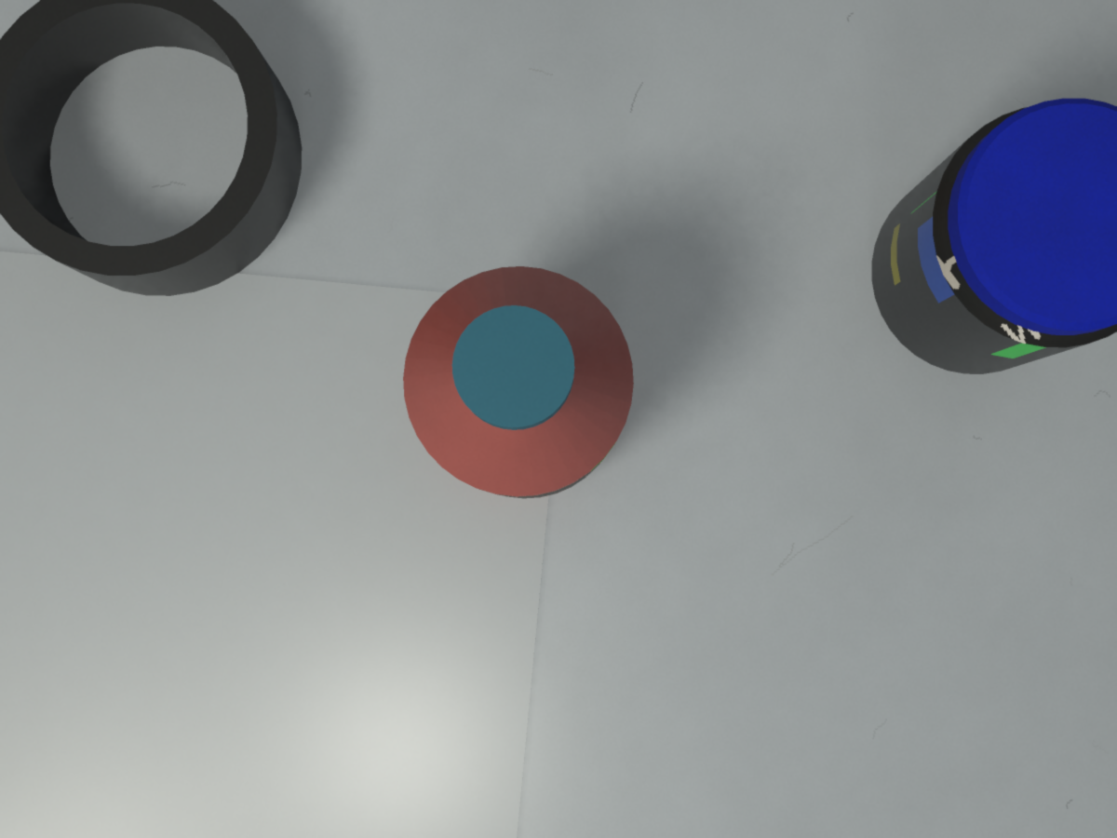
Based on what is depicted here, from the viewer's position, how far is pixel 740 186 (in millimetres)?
555

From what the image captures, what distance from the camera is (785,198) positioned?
555mm

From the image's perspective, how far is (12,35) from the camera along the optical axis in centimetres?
50.9

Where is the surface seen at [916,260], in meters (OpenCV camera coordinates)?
(0.105, -0.046, 0.481)

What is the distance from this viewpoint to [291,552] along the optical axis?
1.799 feet

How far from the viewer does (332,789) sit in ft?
1.785

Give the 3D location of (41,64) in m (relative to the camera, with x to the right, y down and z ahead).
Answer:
(-0.165, -0.113, 0.523)

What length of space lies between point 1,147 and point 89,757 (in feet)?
0.657

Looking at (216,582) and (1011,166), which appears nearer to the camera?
(1011,166)

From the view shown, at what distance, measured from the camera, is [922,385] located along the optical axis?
21.72 inches

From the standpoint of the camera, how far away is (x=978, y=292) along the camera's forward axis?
44.6 centimetres

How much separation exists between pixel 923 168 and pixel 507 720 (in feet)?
0.761

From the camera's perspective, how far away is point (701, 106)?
0.557 metres

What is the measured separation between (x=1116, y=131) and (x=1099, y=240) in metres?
0.030

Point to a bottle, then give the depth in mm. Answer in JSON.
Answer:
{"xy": [518, 382], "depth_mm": 402}

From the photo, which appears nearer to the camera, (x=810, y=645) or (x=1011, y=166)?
(x=1011, y=166)

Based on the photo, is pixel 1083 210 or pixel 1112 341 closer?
pixel 1083 210

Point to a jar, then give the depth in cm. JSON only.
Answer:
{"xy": [1007, 243], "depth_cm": 43.7}

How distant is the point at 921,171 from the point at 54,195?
292mm
